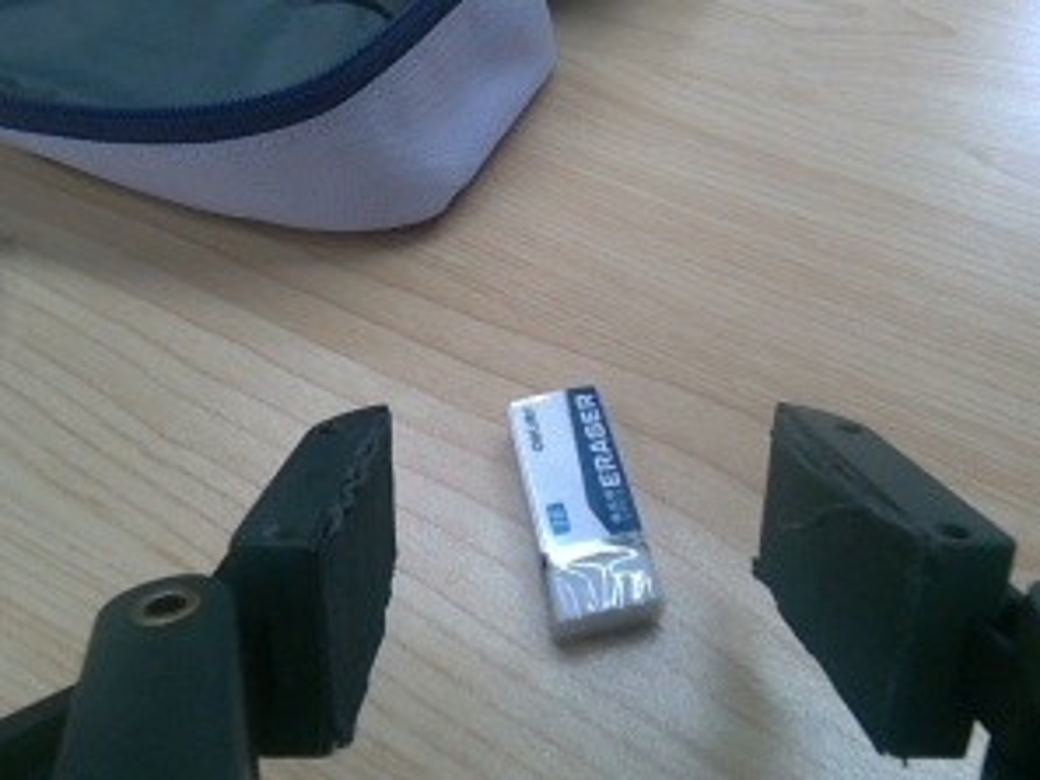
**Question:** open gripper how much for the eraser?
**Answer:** 17 mm

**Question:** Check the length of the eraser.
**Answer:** 43 mm

